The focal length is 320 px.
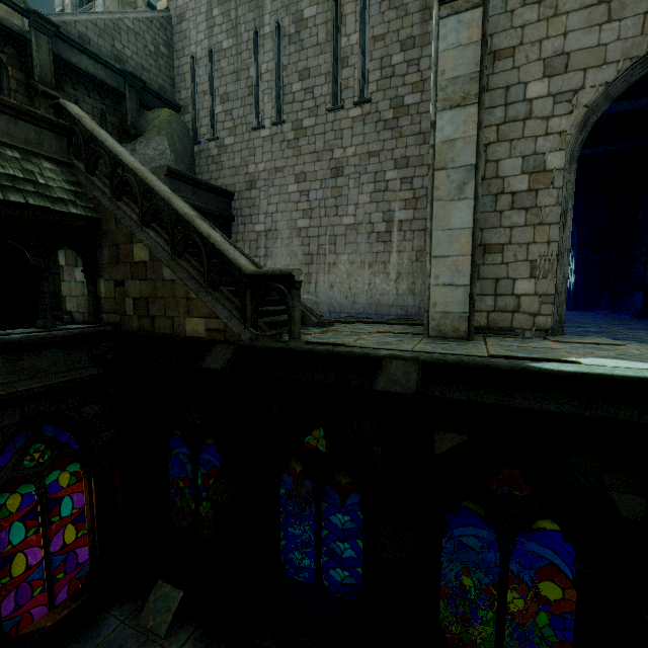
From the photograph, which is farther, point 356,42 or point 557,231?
point 356,42

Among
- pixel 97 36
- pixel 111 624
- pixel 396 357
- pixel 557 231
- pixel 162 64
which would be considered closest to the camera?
pixel 396 357

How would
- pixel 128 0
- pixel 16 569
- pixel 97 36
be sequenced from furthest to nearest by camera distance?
pixel 128 0, pixel 97 36, pixel 16 569

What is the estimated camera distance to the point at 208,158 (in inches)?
532

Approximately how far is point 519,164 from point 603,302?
1200cm

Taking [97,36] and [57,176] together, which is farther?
[97,36]

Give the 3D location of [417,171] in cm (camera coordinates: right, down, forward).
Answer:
(289, -470, 998)

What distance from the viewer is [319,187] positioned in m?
11.4

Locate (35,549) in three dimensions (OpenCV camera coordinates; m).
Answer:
(-9.24, 7.23, 10.40)

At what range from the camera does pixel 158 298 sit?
6.73 m

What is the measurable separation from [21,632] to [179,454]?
4.01m

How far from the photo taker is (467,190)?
5785 millimetres

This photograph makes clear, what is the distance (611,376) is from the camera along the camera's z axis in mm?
3713

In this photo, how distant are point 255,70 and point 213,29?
9.30 ft

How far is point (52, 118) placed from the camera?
7.27 m

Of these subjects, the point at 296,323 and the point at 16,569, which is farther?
the point at 16,569

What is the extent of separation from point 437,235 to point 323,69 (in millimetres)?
9108

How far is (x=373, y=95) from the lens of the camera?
10625 millimetres

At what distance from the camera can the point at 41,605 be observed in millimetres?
6840

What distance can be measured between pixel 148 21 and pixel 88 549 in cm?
1794

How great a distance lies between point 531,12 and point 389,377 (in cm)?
730

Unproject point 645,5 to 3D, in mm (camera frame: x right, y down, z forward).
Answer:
(5341, -5290, 5383)

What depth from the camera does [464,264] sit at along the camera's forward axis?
19.4ft
